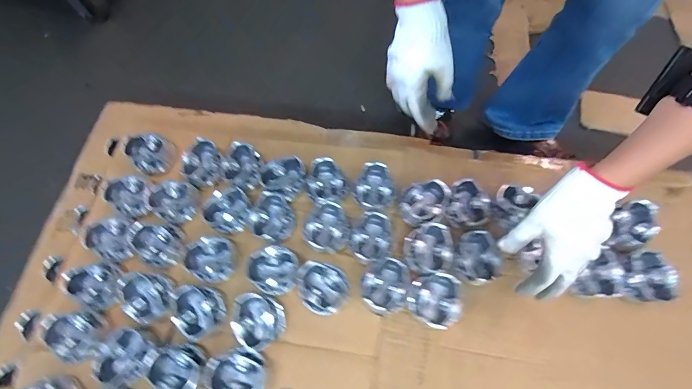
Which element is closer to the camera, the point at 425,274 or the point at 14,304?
the point at 425,274

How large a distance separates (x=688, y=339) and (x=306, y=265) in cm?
60.3

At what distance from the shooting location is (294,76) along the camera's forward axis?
1.733 meters

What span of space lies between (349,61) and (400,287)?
1.531 m

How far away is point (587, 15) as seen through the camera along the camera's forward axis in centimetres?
51.2

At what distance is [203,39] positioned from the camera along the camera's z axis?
1526 mm

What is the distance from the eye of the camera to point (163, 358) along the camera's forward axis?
0.498m

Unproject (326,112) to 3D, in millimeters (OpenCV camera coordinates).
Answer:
(-103, -434, 1884)

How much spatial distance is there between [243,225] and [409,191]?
0.909ft

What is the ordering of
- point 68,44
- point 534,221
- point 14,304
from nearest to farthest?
point 534,221 → point 14,304 → point 68,44

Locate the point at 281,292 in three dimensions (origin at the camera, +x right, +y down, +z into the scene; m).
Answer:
(-0.097, 0.147, 0.537)

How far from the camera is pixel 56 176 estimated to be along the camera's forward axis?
1333 millimetres

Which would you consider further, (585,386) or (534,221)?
(585,386)

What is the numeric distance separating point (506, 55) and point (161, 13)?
47.86 inches

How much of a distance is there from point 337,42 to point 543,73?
1313mm

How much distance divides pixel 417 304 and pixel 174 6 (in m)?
1.412

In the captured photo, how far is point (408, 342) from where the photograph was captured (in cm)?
53.3

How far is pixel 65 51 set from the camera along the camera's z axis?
107.7 cm

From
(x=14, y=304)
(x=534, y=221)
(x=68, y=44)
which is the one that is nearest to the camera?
(x=534, y=221)

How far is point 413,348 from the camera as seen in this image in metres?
0.531

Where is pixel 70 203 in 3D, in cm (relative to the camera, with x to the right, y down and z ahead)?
(-53.8, 1.9, 70.1)

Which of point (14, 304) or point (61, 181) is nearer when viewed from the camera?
point (14, 304)

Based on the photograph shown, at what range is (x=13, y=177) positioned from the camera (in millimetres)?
1192
